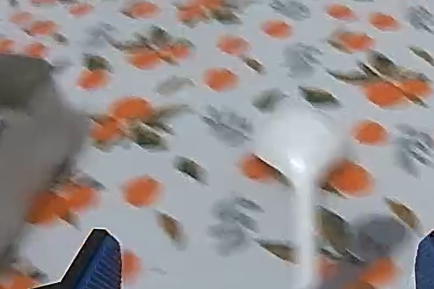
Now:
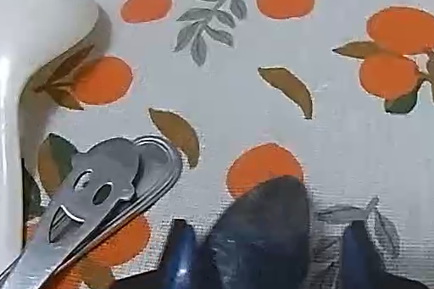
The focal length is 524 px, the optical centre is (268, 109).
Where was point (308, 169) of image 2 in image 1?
out of view
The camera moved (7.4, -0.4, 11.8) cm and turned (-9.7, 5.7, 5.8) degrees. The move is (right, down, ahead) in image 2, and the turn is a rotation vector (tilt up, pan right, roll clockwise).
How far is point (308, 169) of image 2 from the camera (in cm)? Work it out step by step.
Same point in image 1: out of view, so can't triangulate
Depth ~ 14.4 cm
